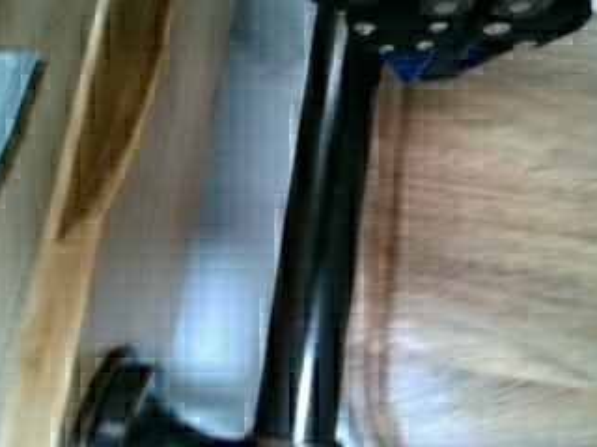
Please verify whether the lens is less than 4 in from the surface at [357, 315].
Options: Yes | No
No
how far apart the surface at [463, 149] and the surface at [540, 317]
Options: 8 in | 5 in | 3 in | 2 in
3 in
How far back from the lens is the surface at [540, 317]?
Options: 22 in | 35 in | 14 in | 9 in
9 in
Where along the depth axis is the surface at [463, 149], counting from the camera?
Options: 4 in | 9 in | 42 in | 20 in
9 in
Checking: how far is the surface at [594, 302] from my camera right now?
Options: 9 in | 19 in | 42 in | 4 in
9 in
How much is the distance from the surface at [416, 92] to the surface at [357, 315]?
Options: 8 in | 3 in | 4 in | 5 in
4 in
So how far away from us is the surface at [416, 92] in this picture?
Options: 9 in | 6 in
9 in
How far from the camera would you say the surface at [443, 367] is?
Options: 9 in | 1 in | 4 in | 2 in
9 in
